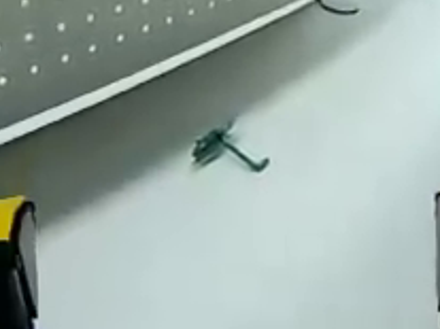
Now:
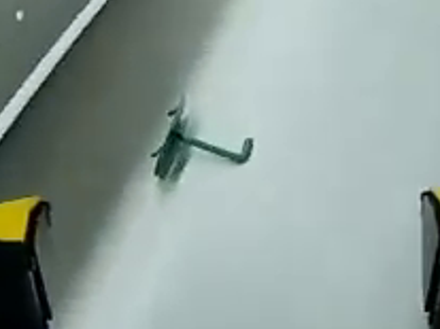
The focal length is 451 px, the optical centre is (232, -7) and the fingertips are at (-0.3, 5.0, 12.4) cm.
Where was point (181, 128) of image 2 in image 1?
[225, 135]
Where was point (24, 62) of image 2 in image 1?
[115, 71]
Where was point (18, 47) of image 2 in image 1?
[109, 58]
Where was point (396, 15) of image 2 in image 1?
[418, 118]
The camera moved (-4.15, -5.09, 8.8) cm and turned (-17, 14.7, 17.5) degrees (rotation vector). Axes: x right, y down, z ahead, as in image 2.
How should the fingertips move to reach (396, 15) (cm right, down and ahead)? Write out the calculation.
Same point in image 1: (418, 118)
Lens distortion: too large to triangulate
Depth by eye: about 29.0 cm
Right of the camera: about 11.0 cm
Down from the camera: about 1.5 cm
Offset = (right, down, depth) - fingertips = (11.0, 1.5, 29.0) - (-0.3, 5.0, 12.4) = (11.3, -3.5, 16.6) cm
Between the fingers? no
